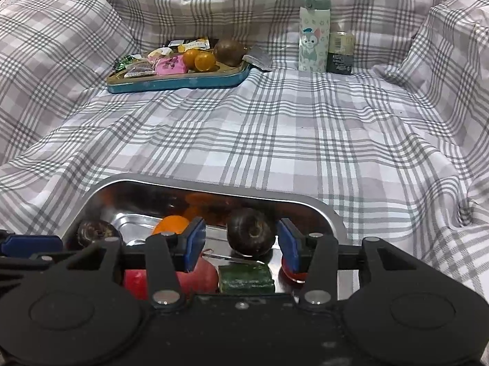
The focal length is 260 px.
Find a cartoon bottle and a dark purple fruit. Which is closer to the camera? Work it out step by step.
Cartoon bottle: pixel (314, 0), depth ≈ 41.9 cm
Dark purple fruit: pixel (251, 233), depth ≈ 21.1 cm
Compare the depths: 21.1 < 41.9
Closer to the camera: dark purple fruit
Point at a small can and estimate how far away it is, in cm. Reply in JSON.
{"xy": [341, 42], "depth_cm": 47.6}
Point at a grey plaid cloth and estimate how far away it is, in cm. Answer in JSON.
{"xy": [404, 143], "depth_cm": 28.8}
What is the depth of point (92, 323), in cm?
4.1
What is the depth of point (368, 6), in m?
0.439
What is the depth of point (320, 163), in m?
0.280
